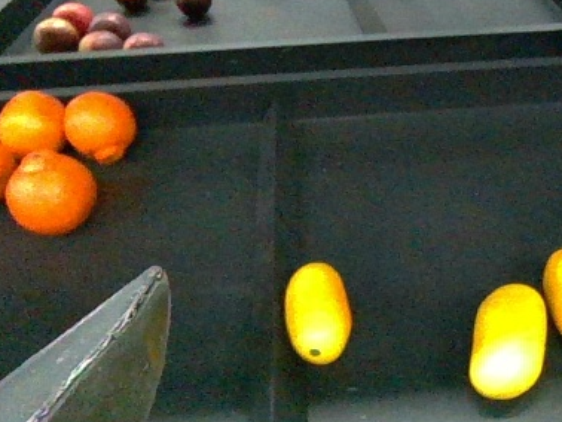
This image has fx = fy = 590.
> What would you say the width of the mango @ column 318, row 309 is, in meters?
Roughly 0.064 m.
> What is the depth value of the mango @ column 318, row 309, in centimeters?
The mango @ column 318, row 309 sits about 55.6 cm away.
